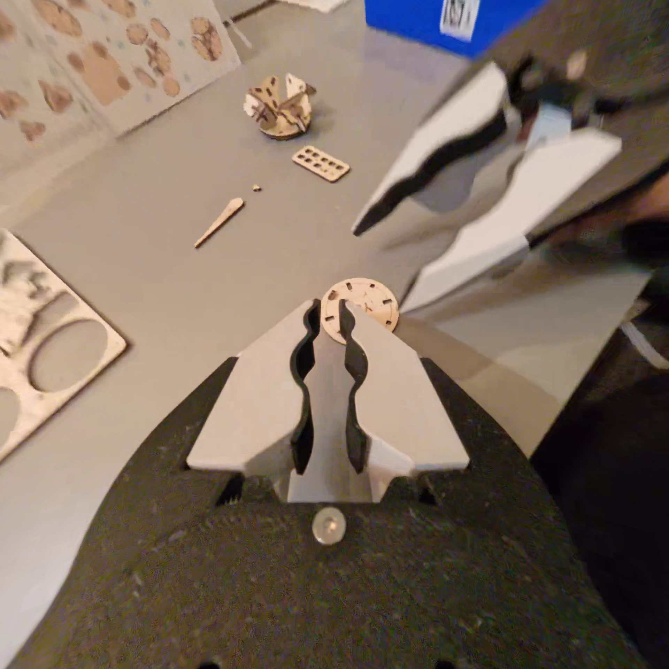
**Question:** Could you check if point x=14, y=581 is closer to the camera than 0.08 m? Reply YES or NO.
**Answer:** NO

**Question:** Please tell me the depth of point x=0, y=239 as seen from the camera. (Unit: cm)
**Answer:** Its depth is about 24.0 cm.

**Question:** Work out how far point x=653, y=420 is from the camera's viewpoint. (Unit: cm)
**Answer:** That's 13.6 cm.

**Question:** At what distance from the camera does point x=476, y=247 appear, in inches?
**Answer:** Roughly 5.0 in.

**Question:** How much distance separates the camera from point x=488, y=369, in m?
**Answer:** It's about 0.170 m away.

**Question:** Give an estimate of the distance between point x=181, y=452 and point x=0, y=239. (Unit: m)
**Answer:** It comes to 0.323 m.

